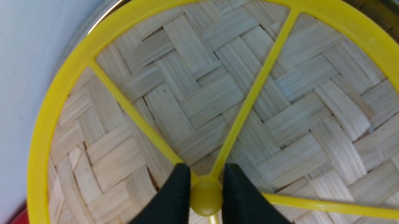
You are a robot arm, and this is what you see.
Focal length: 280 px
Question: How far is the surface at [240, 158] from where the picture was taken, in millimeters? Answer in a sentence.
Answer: The camera is separated from the surface at [240, 158] by 126 millimeters.

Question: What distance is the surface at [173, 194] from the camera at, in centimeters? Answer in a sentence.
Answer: From the viewpoint of this photo, the surface at [173, 194] is 9 centimeters away.

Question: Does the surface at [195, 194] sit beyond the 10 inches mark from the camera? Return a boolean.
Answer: False

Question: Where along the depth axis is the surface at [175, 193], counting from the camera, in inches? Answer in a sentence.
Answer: The range from the camera to the surface at [175, 193] is 4 inches.

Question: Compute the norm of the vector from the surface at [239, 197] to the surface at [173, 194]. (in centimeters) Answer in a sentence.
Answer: Taking depth into account, the surface at [239, 197] and the surface at [173, 194] are 2 centimeters apart.

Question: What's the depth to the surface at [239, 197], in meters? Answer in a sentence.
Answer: From the lens, the surface at [239, 197] is about 0.09 meters away.

